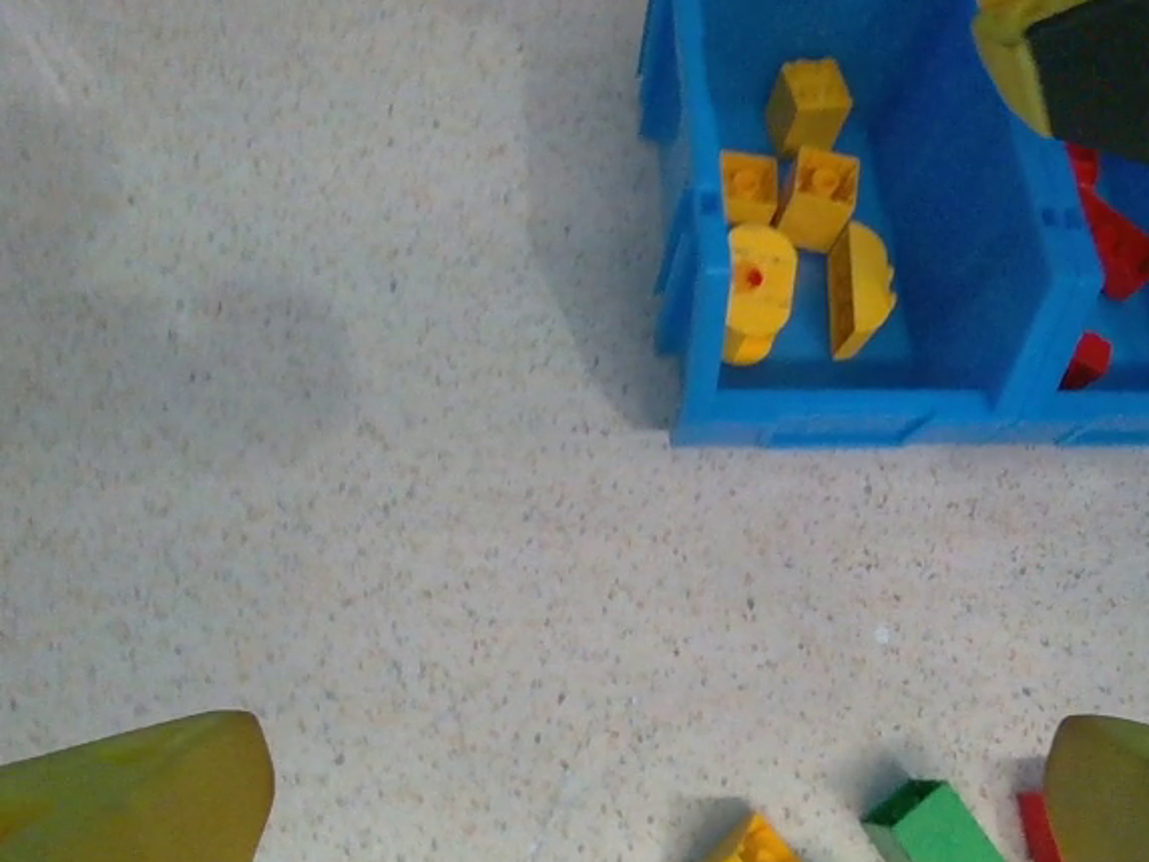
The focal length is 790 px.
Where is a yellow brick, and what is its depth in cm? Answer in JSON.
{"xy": [810, 103], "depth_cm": 41.4}
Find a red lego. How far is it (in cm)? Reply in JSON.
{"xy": [1041, 856], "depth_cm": 32.9}
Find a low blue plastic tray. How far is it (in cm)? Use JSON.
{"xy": [971, 199], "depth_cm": 36.1}
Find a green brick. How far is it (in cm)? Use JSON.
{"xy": [935, 846], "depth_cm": 30.4}
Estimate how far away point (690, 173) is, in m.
0.30
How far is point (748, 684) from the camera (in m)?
0.35
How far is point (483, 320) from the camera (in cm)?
39.0
